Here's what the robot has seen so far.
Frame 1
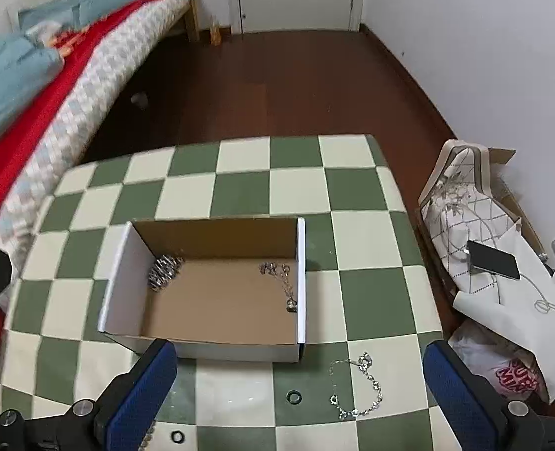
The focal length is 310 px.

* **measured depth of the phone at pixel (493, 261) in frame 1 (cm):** 58.5
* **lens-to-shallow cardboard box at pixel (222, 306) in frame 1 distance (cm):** 31.4
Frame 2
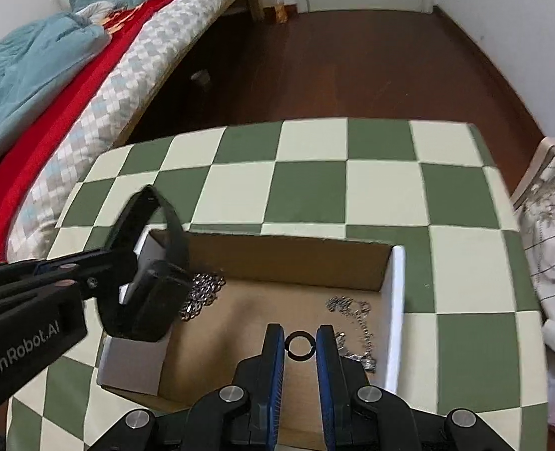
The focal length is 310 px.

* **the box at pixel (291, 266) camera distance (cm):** 22.2
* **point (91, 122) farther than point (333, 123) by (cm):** 15.5
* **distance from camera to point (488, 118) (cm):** 93.1
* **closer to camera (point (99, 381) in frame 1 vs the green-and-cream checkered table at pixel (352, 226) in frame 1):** point (99, 381) in frame 1
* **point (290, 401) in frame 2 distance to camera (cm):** 19.7
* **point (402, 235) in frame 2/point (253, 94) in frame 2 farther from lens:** point (253, 94) in frame 2
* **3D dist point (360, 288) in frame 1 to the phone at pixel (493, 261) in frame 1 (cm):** 49.2
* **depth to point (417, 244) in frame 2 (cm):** 24.6
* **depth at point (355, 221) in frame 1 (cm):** 37.1
